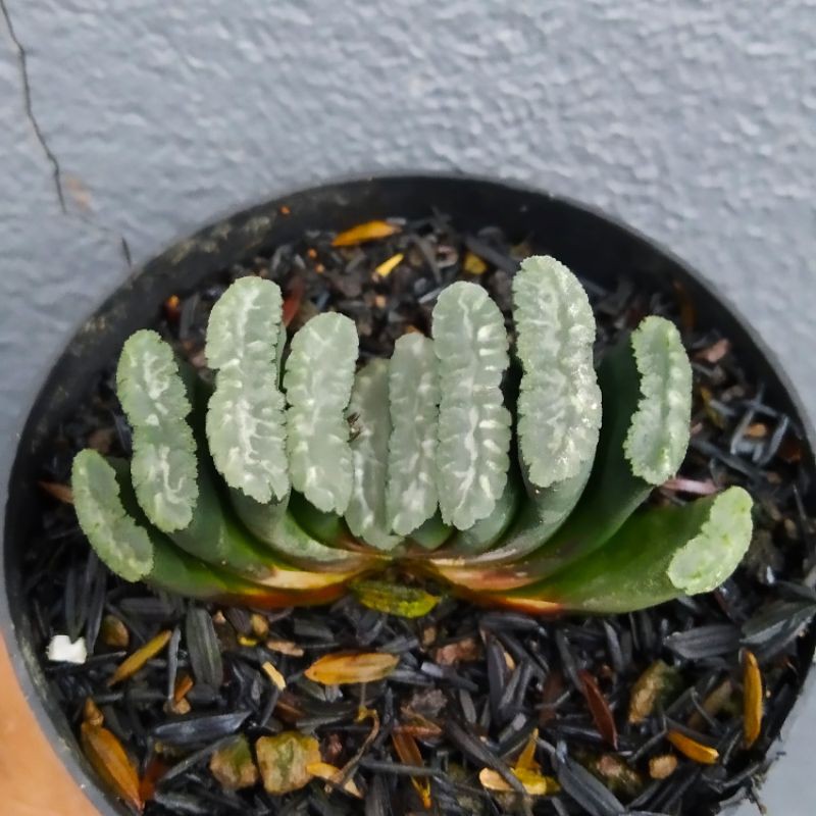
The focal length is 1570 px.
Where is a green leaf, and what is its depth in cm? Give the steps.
Location: (596, 496)
Endpoints: (498, 590), (683, 353)
Size in pixels = √((683 − 498)² + (590 − 353)²) = 301 px
Real size ≈ 2.8 cm
Depth = focal length × real size / size in pixels = 1570 × 2.8 / 301 = 14.6 cm
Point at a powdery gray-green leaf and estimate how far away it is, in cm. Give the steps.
Location: (470, 404)
Endpoints: (468, 284), (470, 524)
Size in pixels = √((470 − 468)² + (524 − 284)²) = 240 px
Real size ≈ 2.1 cm
Depth = focal length × real size / size in pixels = 1570 × 2.1 / 240 = 13.7 cm
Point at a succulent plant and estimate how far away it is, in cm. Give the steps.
Location: (409, 461)
Endpoints: (78, 456), (751, 502)
Size in pixels = √((751 − 78)² + (502 − 456)²) = 675 px
Real size ≈ 5.9 cm
Depth = focal length × real size / size in pixels = 1570 × 5.9 / 675 = 13.7 cm
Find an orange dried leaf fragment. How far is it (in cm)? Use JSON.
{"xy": [752, 699], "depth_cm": 15.9}
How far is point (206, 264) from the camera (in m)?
0.171
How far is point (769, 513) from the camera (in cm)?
16.8
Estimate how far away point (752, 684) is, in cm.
15.9
